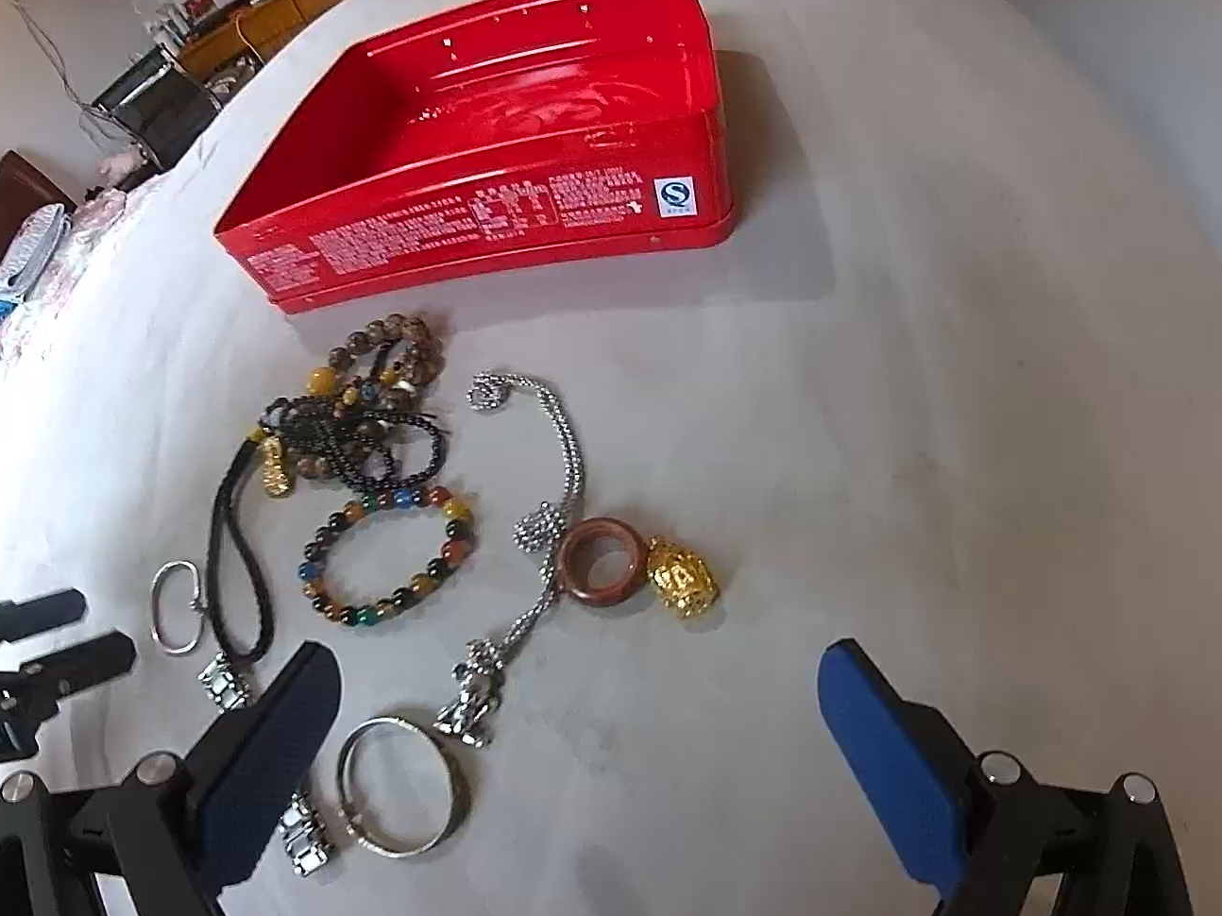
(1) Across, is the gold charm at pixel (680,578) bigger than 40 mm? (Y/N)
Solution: N
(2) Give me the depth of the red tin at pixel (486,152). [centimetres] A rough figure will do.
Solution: 19 cm
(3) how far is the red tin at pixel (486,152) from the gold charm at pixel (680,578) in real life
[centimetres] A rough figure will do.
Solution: 17 cm
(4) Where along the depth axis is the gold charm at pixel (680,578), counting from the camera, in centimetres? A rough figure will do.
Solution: 17 cm
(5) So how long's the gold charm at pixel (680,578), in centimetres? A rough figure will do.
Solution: 3 cm
